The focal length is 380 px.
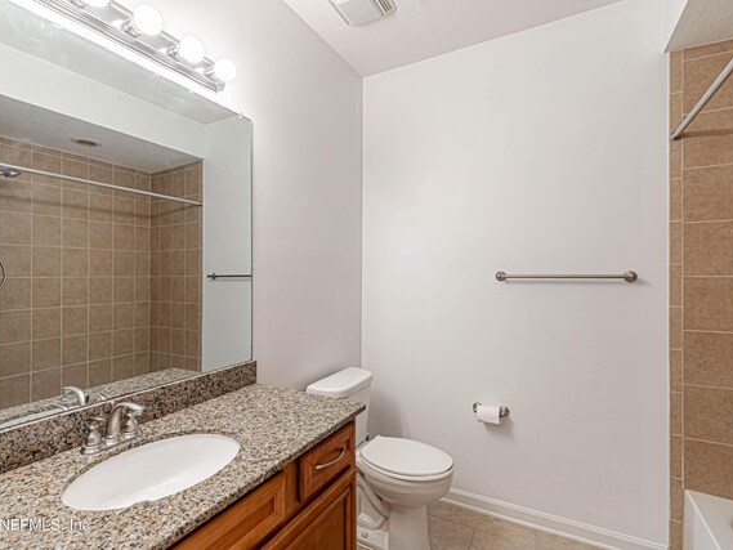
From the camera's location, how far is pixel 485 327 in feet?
6.52

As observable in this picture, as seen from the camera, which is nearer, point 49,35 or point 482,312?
point 49,35

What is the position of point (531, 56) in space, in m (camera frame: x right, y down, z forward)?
(0.82, -1.10, 1.90)

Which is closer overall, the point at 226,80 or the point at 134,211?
the point at 134,211

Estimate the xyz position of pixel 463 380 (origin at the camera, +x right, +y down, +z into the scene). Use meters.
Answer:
(0.52, 0.57, 2.04)

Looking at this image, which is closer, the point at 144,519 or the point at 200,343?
the point at 144,519

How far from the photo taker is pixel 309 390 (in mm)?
1684

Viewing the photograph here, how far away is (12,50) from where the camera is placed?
88cm

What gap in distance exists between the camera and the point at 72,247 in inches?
39.4

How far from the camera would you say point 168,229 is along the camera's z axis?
1.22m

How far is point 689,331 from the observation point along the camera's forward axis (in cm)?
159

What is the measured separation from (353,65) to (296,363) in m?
1.73

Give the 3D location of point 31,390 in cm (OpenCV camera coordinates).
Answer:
(-84, 29, 92)

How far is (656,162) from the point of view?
65.3 inches

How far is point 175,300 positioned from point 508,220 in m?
1.57

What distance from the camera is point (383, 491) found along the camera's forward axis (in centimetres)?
158

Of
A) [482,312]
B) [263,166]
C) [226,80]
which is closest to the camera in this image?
[226,80]

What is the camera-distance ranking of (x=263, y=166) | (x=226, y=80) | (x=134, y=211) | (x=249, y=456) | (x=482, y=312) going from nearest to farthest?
(x=249, y=456) < (x=134, y=211) < (x=226, y=80) < (x=263, y=166) < (x=482, y=312)

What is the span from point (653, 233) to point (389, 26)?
1559 millimetres

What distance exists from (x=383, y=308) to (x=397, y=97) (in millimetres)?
1263

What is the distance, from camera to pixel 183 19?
1.26 metres

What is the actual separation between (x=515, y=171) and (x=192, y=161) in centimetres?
150

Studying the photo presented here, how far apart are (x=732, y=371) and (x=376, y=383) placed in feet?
5.33
